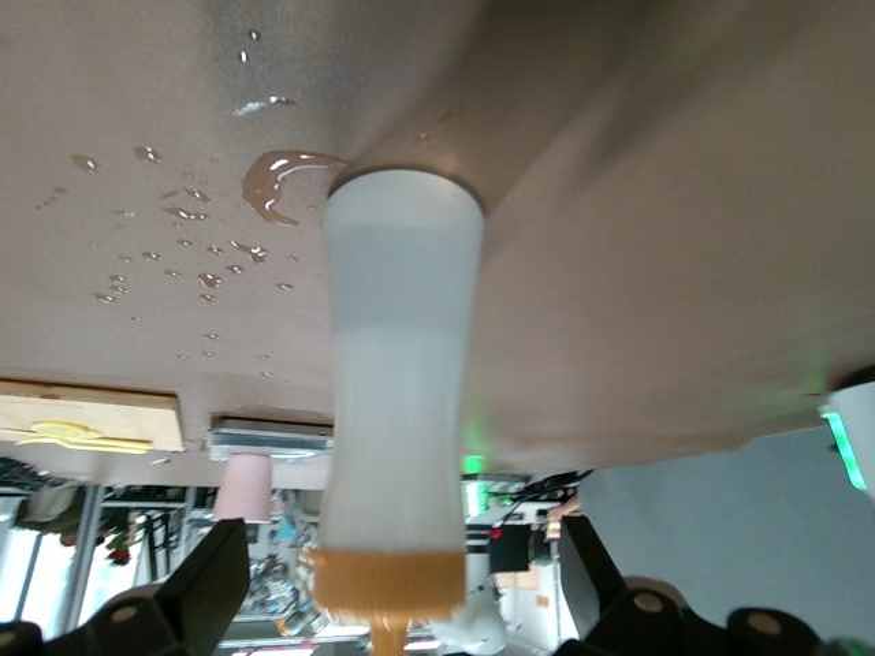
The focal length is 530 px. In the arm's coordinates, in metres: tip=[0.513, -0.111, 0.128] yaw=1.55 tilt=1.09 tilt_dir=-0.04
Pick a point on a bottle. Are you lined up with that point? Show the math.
Bottle: pixel (397, 409)
Spot straight below the gripper: (421, 174)
Gap right in the image ≈ -0.006 m
Gap up in the image ≈ -0.014 m
Image right, in the arm's axes = (cos(yaw), sin(yaw)) = (cos(1.55), sin(1.55)) = (0.021, 1.000)
Image up, in the arm's axes = (-sin(yaw), cos(yaw)) = (-1.000, 0.021)
Move = gap right × image right + gap up × image up = -0.006 × (0.021, 1.000) + (-0.014) × (-1.000, 0.021) = (0.014, -0.006) m
Goal = tip + move = (0.513, -0.111) + (0.014, -0.006) = (0.527, -0.117) m
Length of the move = √(0.014² + (-0.006)²) = 0.015 m
Lined up (within 0.02 m)? 0.015 < 0.02, so yes
